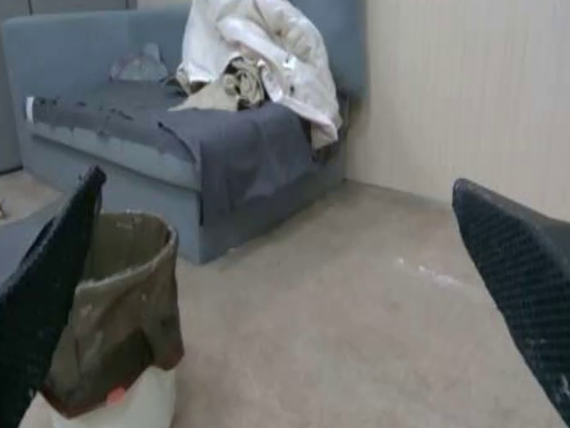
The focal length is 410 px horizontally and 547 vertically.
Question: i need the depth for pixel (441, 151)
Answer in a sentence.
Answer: The depth of pixel (441, 151) is 139 centimetres.

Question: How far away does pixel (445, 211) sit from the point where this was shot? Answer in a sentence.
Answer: Relative to the camera, pixel (445, 211) sits at a depth of 136 centimetres.

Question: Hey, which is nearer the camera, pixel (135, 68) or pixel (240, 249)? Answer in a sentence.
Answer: Pixel (135, 68) and pixel (240, 249) differ in depth, and the closer of them is pixel (240, 249).

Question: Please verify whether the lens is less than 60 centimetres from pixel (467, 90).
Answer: no

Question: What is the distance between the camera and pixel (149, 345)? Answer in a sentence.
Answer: The distance from the camera to pixel (149, 345) is 56 centimetres.

